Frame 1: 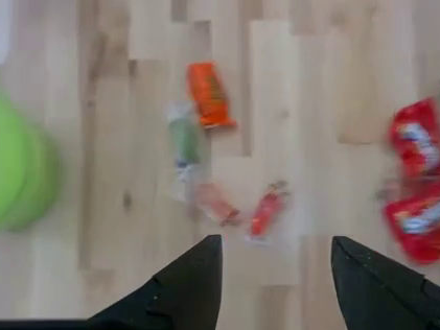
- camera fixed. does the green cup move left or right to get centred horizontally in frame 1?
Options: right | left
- right
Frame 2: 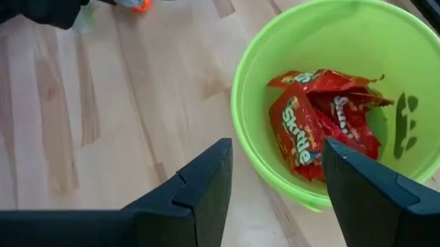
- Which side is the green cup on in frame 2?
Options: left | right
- right
